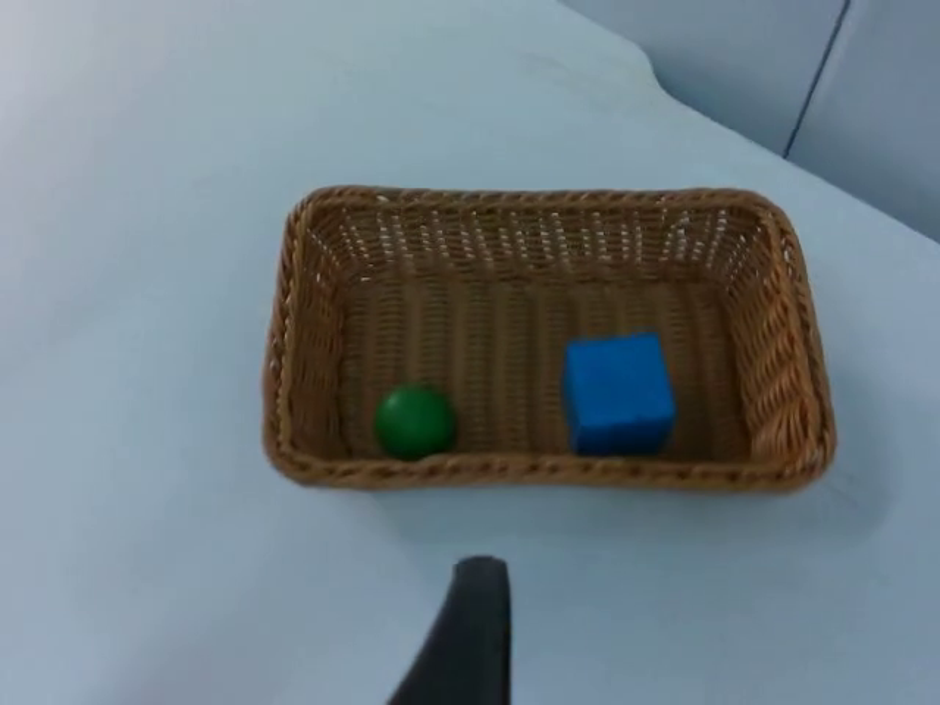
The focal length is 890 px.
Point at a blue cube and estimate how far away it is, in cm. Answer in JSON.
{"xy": [614, 381], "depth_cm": 46.7}
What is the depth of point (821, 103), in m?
0.620
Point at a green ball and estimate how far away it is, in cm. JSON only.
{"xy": [416, 419], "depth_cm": 47.4}
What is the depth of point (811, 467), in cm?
44.5
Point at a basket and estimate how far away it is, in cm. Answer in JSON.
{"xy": [456, 293], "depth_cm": 55.9}
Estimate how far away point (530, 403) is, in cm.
52.1
